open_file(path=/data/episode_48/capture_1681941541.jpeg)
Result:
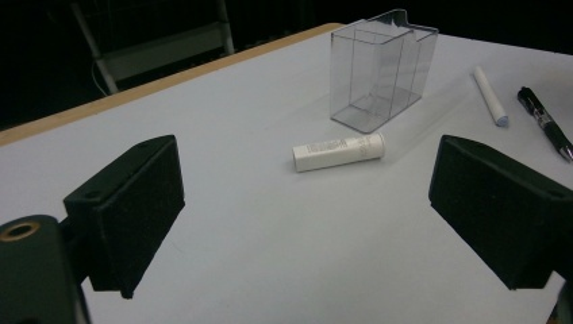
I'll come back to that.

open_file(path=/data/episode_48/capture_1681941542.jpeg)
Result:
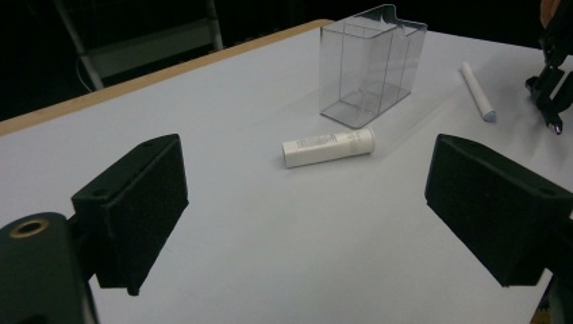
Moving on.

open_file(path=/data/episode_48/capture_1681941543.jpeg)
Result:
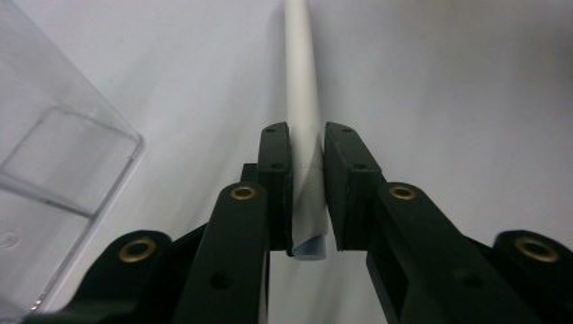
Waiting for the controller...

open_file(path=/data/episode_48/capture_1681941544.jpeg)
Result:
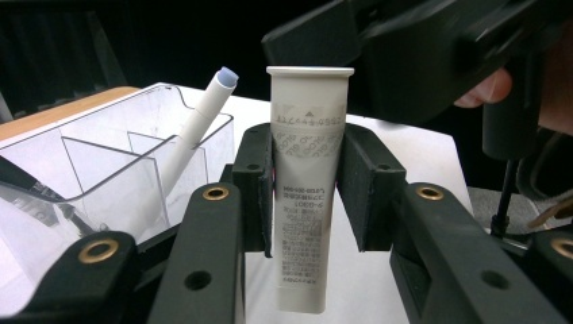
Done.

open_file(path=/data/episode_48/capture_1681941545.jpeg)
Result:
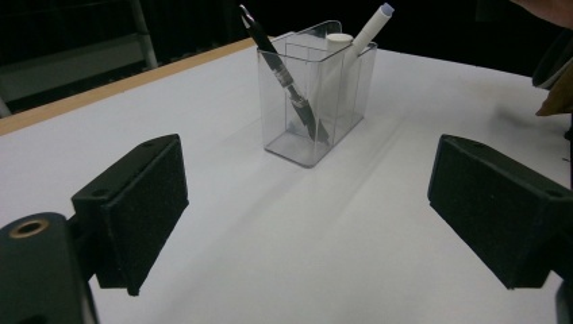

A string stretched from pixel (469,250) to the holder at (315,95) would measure 158 millimeters.
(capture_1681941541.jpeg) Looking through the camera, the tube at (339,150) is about 283 millimeters away.
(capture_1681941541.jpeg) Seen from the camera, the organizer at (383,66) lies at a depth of 288 millimeters.
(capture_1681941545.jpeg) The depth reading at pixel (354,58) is 266 millimeters.
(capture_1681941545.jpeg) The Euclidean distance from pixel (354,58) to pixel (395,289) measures 193 millimeters.
